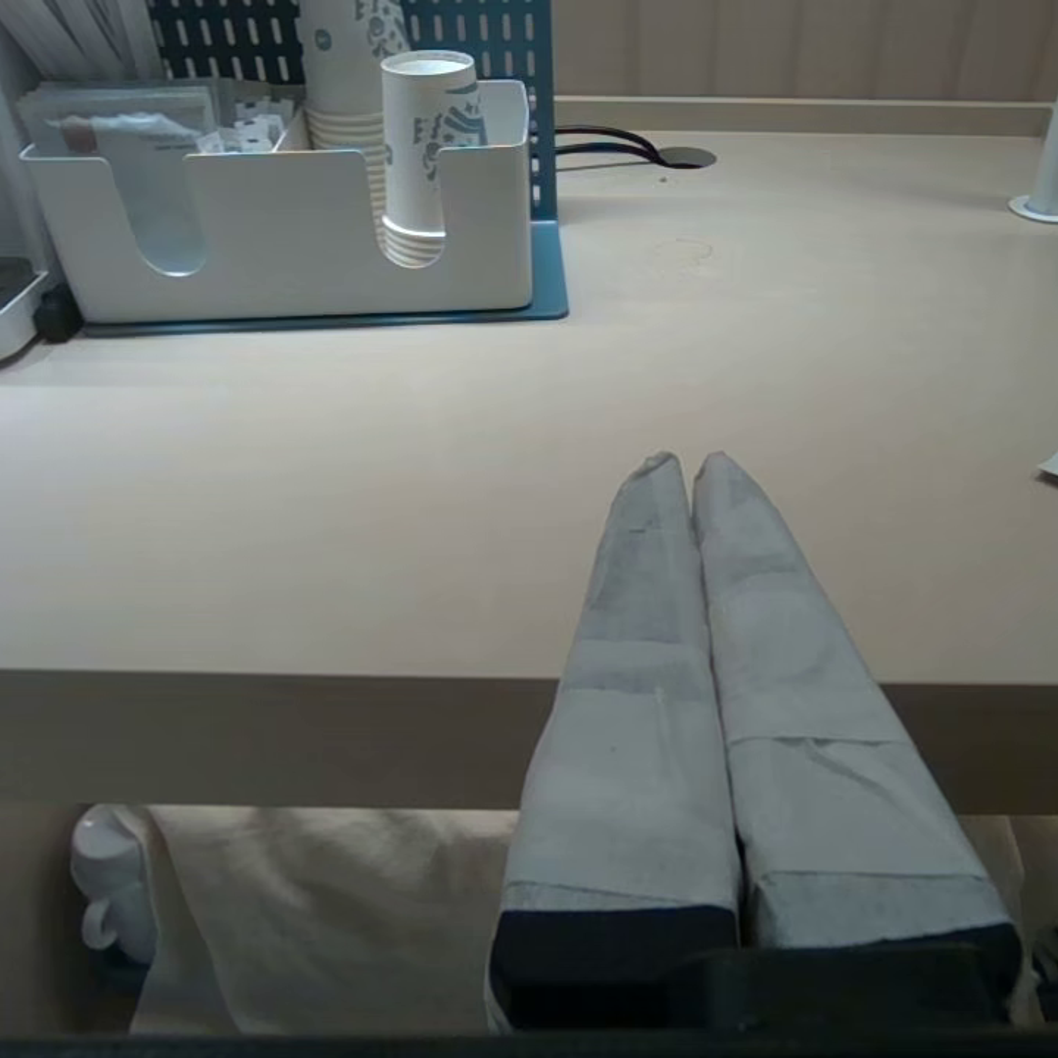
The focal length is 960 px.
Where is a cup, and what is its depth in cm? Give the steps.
Location: (432, 119)
Edges: (385, 144), (487, 141)
Size in the image = √((487 − 385)² + (144 − 141)²) = 102 px
True size ≈ 5.8 cm
Depth = focal length × true size / size in the image = 960 × 5.8 / 102 = 54.6 cm
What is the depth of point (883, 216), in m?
0.746
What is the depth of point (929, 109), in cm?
90.1
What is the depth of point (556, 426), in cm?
51.2
